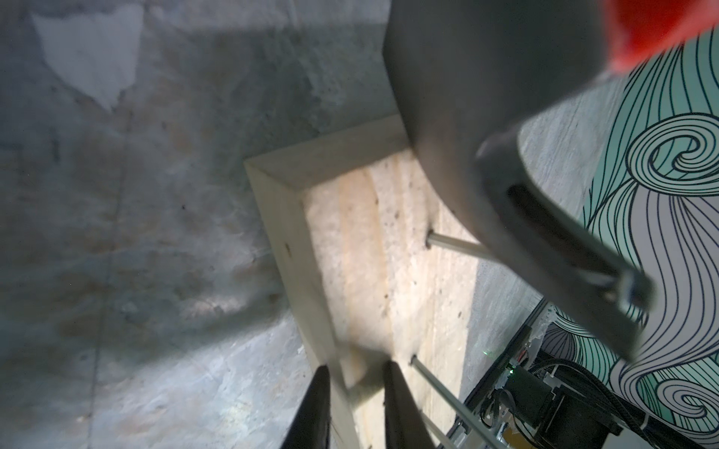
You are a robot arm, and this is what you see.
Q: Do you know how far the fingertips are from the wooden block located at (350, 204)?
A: 68 mm
